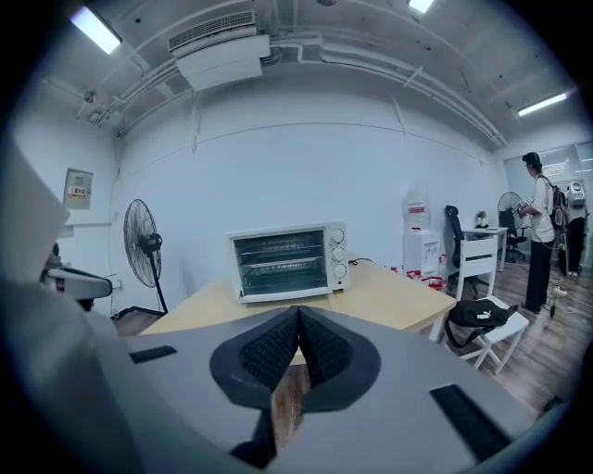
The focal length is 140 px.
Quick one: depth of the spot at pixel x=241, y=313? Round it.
I'd say 42 centimetres.
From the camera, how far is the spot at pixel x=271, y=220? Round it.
135 centimetres or so.
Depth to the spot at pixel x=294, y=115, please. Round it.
Somewhere near 128 centimetres.
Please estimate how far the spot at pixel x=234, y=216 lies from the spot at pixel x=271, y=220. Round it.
Close to 39 centimetres.
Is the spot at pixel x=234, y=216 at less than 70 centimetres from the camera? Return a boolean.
False
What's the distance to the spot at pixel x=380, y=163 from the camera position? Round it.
About 134 centimetres from the camera.
